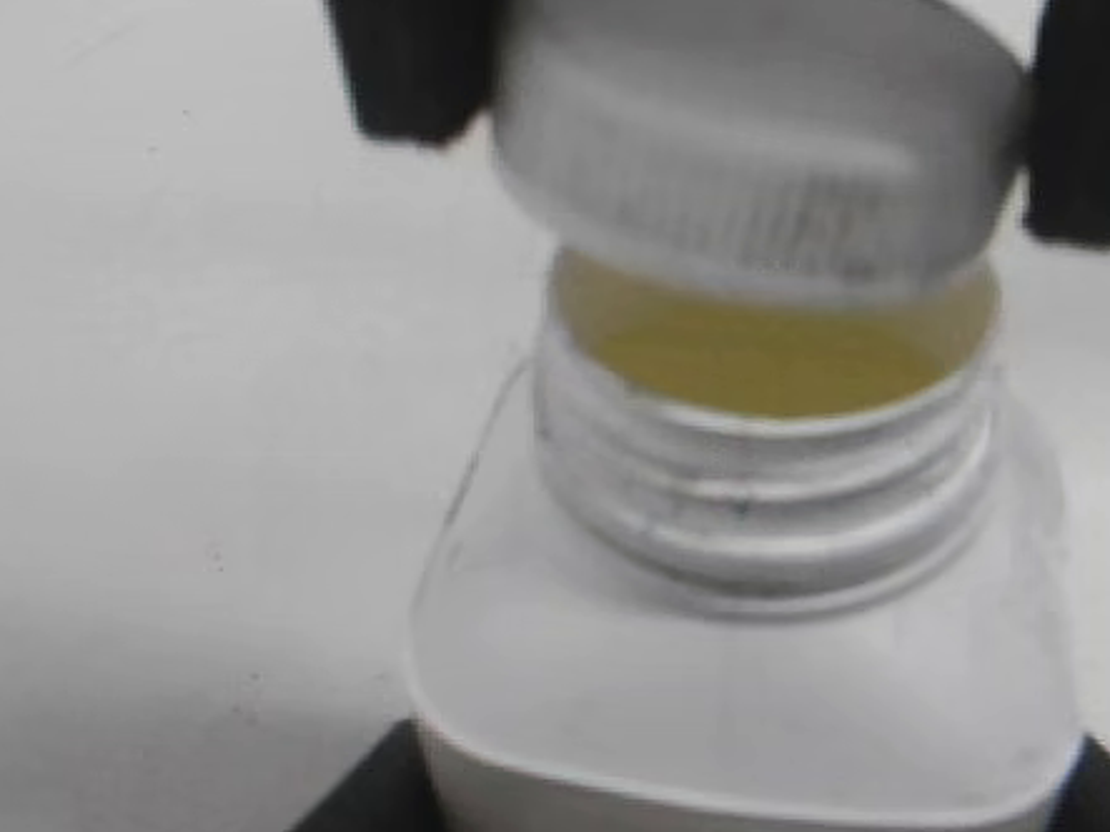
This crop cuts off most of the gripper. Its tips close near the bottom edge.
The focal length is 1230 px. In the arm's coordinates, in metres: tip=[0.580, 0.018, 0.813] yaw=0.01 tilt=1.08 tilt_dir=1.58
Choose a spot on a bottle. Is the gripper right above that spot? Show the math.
Bottle: pixel (755, 720)
Where the gripper would land: (732, 814)
Offset right in the image ≈ 0.001 m
Offset up in the image ≈ -0.004 m
Image right, in the arm's axes = (cos(yaw), sin(yaw)) = (cos(0.01), sin(0.01)) = (1.000, 0.010)
Image up, in the arm's axes = (-sin(yaw), cos(yaw)) = (-0.010, 1.000)
Move = offset right × image right + offset up × image up = 0.001 × (1.000, 0.010) + (-0.004) × (-0.010, 1.000) = (0.001, -0.004) m
Target = tip + move = (0.580, 0.018) + (0.001, -0.004) = (0.581, 0.014) m
Distance to move = √(0.001² + (-0.004)²) = 0.004 m
Lined up (within 0.02 m)? 0.004 < 0.02, so yes
